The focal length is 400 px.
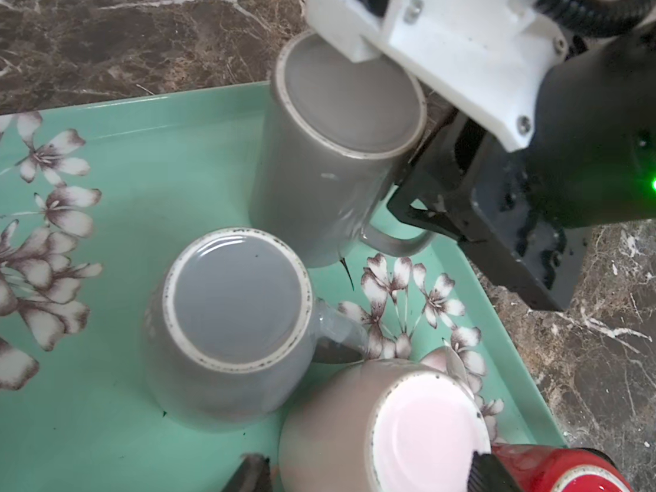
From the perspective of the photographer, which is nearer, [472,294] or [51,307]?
[51,307]

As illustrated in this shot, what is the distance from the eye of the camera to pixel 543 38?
0.132 metres

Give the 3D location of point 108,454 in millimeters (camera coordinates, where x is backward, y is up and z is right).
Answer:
(-206, -96, -106)

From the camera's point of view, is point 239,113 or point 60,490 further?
point 239,113

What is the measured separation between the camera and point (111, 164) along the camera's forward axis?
10.43 inches

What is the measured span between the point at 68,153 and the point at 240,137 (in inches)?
4.09

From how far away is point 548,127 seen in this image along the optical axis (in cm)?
12.1

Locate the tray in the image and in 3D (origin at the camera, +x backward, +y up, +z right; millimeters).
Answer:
(84, 418), at (-210, -80, -119)

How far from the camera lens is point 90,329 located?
226 millimetres

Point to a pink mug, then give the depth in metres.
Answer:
(420, 437), 0.144 metres

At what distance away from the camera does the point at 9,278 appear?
0.226 m

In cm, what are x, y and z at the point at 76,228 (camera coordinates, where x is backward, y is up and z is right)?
(-24.4, 0.9, -14.1)

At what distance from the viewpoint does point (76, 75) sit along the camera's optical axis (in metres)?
0.287

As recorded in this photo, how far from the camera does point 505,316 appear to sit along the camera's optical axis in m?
0.306

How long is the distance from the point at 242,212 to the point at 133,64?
0.132 m

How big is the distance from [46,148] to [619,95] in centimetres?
29.2

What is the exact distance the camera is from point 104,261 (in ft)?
0.791

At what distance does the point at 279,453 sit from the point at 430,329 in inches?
5.01

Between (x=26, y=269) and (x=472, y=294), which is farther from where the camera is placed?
(x=472, y=294)
